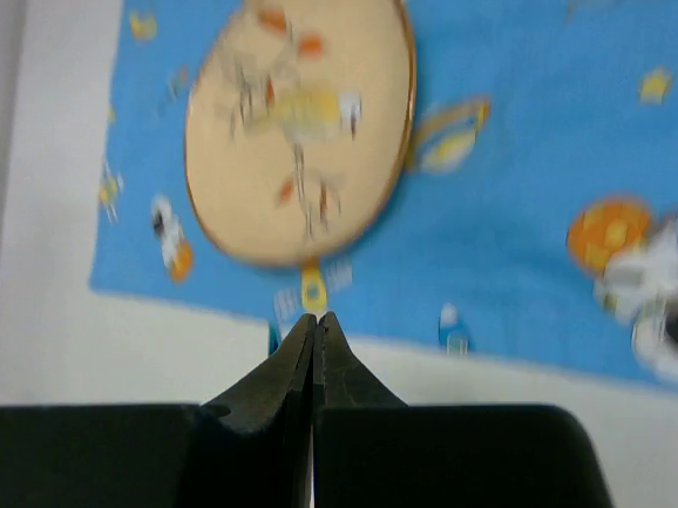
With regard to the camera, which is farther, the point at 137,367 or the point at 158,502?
the point at 137,367

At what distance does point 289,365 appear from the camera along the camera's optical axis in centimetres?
9.8

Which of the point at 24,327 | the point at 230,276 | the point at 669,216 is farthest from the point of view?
the point at 24,327

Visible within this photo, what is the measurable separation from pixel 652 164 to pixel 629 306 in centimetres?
6.2

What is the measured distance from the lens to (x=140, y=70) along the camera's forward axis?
0.44 meters

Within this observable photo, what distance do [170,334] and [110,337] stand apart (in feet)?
0.30

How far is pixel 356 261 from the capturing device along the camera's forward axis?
28.3 cm

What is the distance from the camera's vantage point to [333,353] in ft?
0.35

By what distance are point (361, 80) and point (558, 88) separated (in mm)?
112

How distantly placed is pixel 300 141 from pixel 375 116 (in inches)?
2.36

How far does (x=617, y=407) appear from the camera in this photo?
20.0cm

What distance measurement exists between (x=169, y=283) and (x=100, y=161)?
17.6 centimetres

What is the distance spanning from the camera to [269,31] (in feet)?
1.08

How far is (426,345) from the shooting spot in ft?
0.83

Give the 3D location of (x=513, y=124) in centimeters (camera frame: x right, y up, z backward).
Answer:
(8.7, 6.5, -23.4)

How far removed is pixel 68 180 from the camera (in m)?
0.51

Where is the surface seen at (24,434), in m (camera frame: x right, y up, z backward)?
(-0.022, -0.013, -0.032)

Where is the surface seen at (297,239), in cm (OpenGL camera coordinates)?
(-2.6, 0.9, -29.0)

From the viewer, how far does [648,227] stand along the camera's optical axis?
198 millimetres

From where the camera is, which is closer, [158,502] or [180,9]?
[158,502]

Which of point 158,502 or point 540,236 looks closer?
point 158,502

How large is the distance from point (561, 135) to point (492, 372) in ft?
0.39

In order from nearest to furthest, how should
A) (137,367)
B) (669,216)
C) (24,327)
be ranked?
(669,216) < (137,367) < (24,327)
